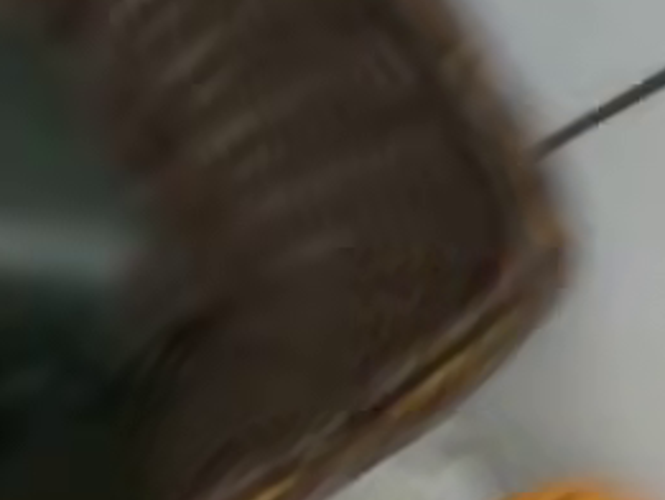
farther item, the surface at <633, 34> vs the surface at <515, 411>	surface at <515, 411>
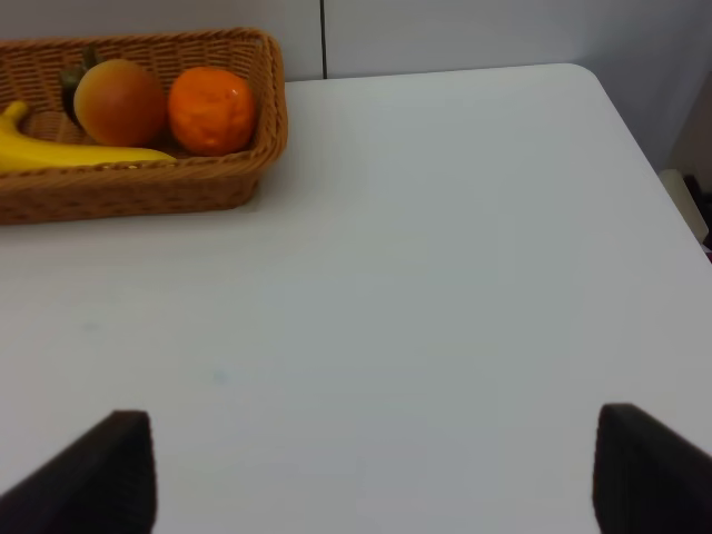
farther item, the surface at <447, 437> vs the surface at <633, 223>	surface at <633, 223>
